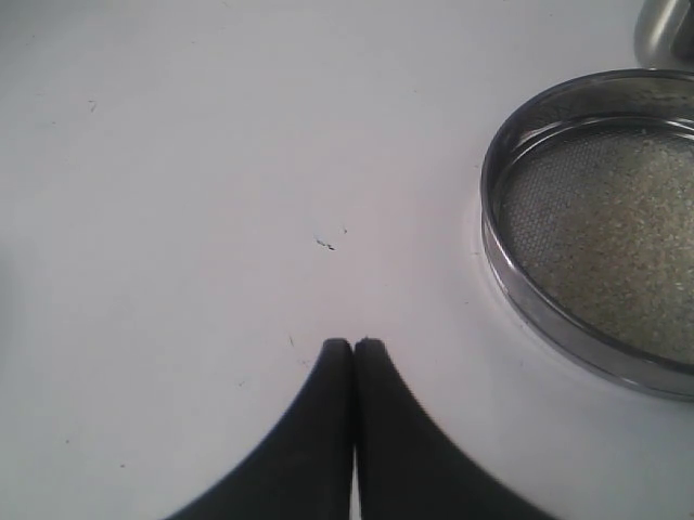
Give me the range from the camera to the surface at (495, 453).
260 millimeters
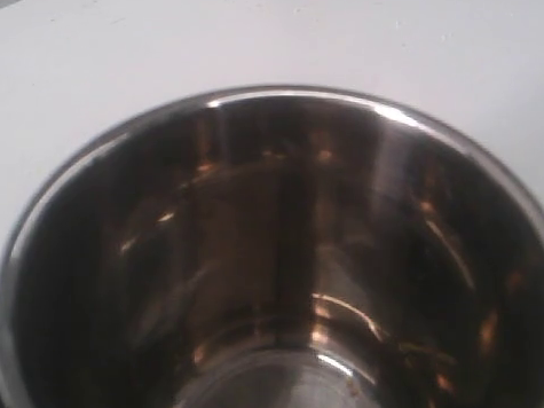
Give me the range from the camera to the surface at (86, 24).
300 millimeters
